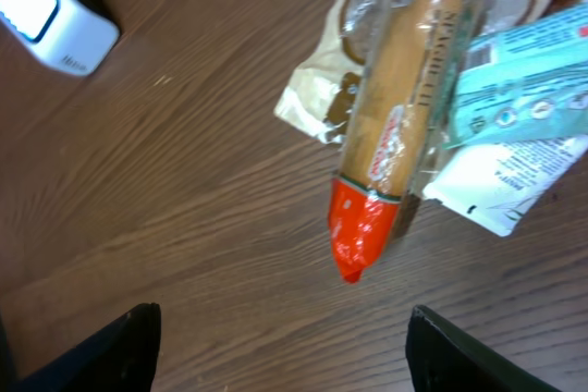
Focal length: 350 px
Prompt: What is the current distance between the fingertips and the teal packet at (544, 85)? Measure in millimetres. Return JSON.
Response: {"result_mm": 216}

